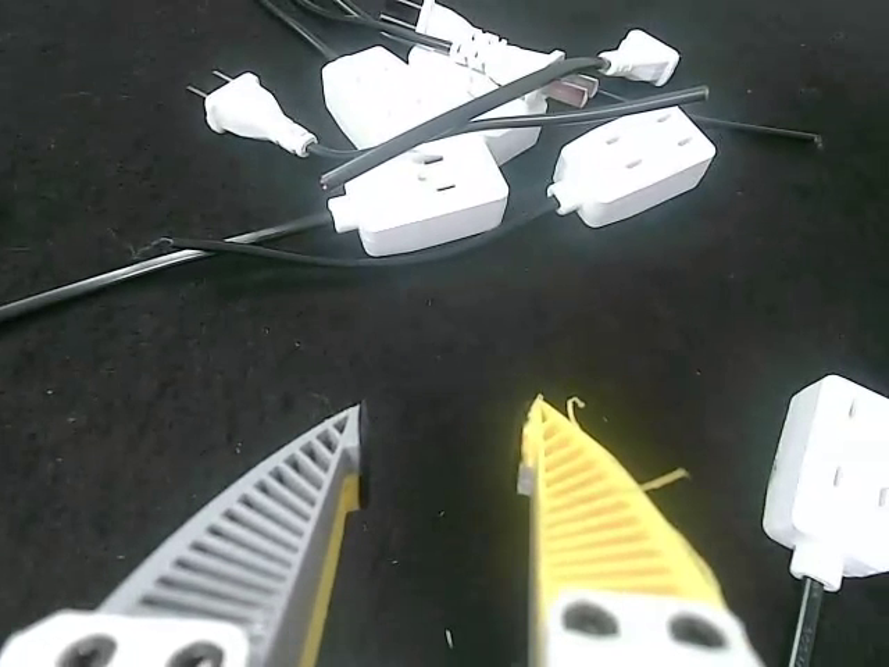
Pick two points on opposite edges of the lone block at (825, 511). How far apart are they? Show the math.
True size ≈ 5.7 cm
Edge pixels: (825, 375), (825, 589)
Size in pixels = 589 - 375 = 214 px
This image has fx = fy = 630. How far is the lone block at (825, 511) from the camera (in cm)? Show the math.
Distance = focal length · true size / size in pixels = 630 · 5.7 / 214 = 16.8 cm
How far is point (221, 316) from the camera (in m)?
0.193
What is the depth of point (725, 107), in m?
0.259
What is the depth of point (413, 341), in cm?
19.5
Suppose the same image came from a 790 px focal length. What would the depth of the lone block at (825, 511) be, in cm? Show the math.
Distance = focal length · true size / size in pixels = 790 · 5.7 / 214 = 21.0 cm
